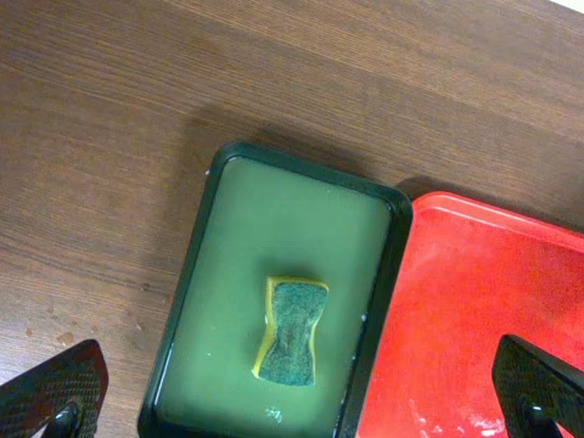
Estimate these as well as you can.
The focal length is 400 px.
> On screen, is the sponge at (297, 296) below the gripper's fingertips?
No.
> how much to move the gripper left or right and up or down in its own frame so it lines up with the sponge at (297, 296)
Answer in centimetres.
0.5 cm left, 14.7 cm down.
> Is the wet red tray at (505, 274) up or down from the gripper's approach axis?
Down.
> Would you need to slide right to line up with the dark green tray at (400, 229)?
Yes.
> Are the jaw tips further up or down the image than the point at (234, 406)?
Up.
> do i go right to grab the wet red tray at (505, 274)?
Yes.
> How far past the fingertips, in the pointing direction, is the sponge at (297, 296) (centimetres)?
21.9 cm.
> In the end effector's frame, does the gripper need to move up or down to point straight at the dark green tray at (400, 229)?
Down.
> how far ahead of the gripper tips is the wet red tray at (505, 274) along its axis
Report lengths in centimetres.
28.3 cm.
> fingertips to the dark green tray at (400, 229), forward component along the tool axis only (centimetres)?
26.4 cm.
